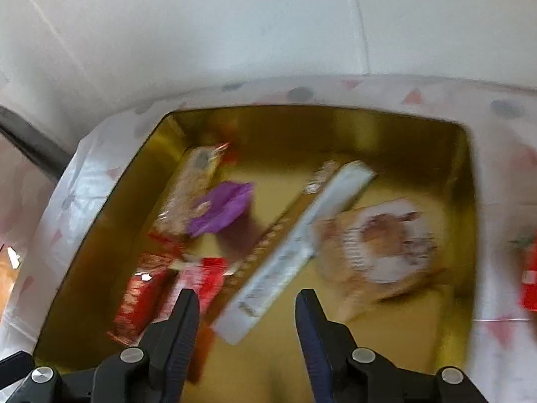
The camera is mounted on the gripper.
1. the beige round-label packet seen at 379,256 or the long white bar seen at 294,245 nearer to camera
Should be the beige round-label packet.
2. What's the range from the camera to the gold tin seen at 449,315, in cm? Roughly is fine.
Around 15 cm.
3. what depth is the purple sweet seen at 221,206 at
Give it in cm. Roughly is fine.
Estimated at 24 cm.
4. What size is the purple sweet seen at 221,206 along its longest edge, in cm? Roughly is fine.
About 6 cm, I think.
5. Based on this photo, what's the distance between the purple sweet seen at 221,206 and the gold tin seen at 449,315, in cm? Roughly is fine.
About 18 cm, straight-line.
